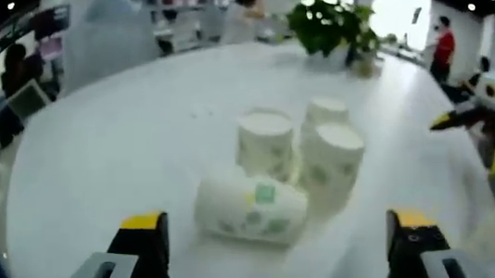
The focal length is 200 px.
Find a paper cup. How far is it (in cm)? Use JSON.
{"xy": [265, 129], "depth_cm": 18.2}
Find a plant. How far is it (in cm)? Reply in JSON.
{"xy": [323, 26], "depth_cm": 59.1}
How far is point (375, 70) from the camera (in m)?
0.702
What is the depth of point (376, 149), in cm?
31.0
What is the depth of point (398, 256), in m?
0.063
